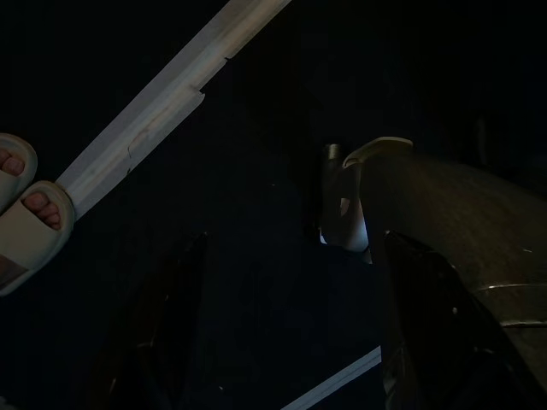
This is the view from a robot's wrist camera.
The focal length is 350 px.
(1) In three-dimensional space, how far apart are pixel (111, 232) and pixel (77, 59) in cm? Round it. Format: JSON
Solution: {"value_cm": 27}
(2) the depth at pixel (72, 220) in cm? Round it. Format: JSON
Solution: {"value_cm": 54}
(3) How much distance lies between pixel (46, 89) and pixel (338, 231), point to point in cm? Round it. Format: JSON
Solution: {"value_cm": 48}
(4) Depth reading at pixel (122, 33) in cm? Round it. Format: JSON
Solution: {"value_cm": 50}
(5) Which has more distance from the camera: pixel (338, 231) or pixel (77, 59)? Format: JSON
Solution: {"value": "pixel (77, 59)"}
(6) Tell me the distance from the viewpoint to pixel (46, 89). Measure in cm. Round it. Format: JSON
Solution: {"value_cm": 51}
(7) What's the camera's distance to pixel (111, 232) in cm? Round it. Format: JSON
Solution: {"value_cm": 57}
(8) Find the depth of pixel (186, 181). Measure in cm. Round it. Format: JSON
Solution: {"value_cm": 57}
